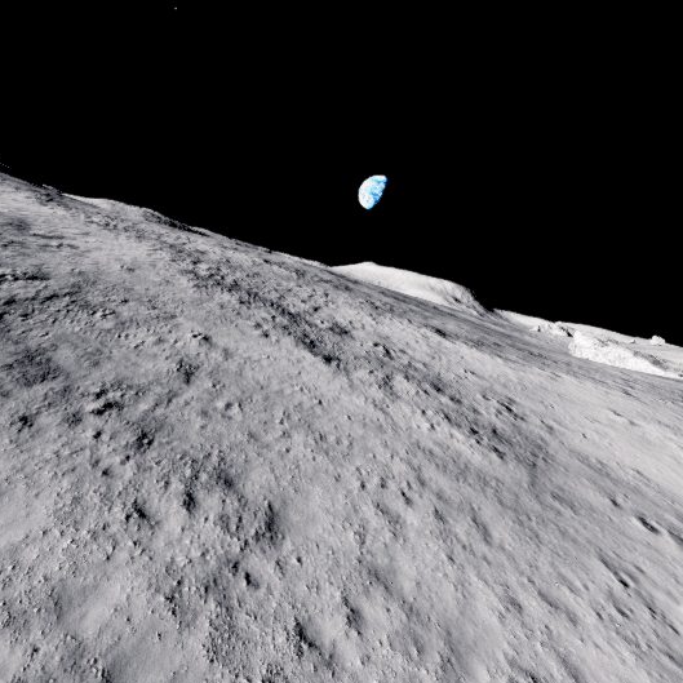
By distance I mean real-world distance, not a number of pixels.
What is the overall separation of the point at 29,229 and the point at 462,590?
37.7 metres

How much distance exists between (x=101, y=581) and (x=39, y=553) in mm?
1239

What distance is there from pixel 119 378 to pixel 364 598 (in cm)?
977

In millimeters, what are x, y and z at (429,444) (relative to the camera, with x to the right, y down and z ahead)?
(3124, 3679, 15301)

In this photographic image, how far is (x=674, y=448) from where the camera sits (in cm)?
2124

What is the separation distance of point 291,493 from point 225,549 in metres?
2.41

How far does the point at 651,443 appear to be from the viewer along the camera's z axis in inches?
838

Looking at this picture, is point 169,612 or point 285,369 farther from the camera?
point 285,369

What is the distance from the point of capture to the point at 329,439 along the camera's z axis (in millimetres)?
13635

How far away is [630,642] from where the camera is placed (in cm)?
941

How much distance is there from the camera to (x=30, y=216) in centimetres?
3977

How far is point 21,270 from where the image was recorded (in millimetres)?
19897

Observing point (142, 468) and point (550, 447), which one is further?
point (550, 447)

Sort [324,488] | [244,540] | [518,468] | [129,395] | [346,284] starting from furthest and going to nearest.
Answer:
1. [346,284]
2. [518,468]
3. [129,395]
4. [324,488]
5. [244,540]

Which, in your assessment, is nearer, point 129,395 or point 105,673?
point 105,673

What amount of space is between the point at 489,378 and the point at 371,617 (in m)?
20.2

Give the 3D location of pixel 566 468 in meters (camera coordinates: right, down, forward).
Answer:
(8.47, 4.74, 16.41)

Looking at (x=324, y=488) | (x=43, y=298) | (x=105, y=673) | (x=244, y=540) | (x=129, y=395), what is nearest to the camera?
(x=105, y=673)

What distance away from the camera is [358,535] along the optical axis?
9999mm

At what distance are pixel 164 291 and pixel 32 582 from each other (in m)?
20.1

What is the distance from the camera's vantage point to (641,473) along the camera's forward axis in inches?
693

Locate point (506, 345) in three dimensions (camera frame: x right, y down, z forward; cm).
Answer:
(1724, 28, 4439)

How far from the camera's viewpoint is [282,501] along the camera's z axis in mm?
10246
